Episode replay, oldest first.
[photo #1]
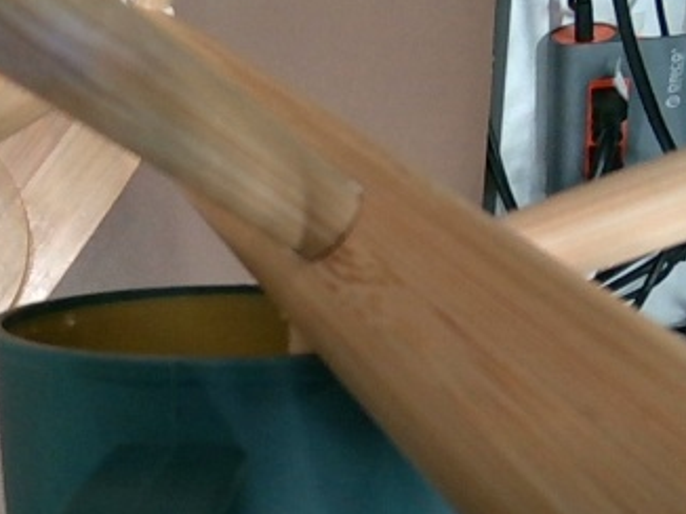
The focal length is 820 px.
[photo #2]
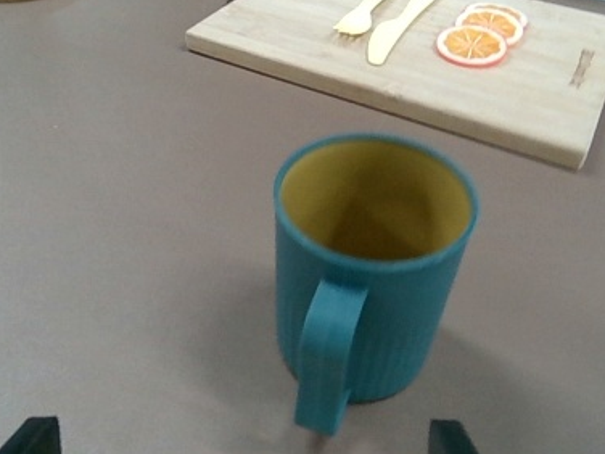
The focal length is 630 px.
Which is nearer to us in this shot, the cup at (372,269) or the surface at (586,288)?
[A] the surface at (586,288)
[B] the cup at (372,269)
[B]

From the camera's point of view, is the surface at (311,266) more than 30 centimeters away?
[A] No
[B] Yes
[A]

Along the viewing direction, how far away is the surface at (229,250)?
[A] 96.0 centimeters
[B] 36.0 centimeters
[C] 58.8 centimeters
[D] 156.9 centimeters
[B]

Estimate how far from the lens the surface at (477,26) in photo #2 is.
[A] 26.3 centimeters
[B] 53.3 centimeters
[B]

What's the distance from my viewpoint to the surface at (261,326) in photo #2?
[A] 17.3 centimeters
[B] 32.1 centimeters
[B]

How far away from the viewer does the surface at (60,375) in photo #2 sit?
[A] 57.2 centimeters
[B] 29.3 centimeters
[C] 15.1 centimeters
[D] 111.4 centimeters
[B]

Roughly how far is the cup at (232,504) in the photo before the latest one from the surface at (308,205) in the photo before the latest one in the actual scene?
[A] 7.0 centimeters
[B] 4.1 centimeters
[B]

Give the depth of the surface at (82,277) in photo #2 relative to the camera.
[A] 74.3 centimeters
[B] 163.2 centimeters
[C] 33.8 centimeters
[C]

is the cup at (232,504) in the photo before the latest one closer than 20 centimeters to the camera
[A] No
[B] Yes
[B]

